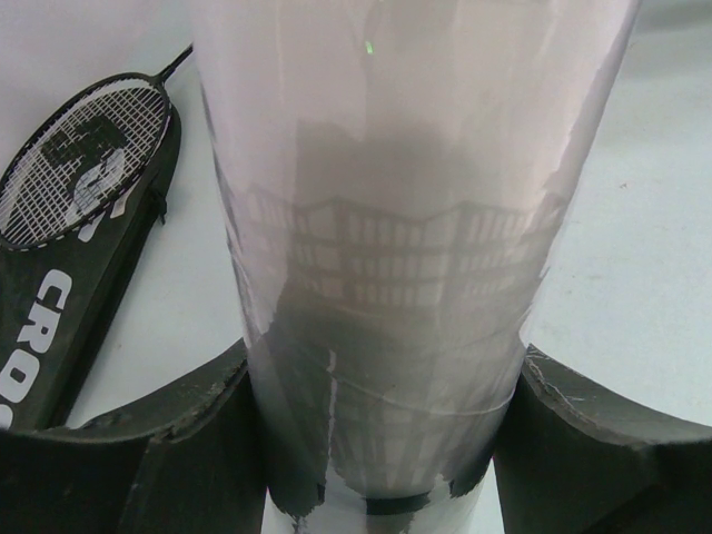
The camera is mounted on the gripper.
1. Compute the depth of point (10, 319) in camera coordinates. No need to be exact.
514 millimeters
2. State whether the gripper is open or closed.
The gripper is open, with its two fingers apart on either side of a pale cylindrical object.
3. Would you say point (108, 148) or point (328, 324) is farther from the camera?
point (108, 148)
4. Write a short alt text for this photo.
Pale cylinder between gripper fingers, racket behind
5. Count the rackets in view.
There is one racket in view.
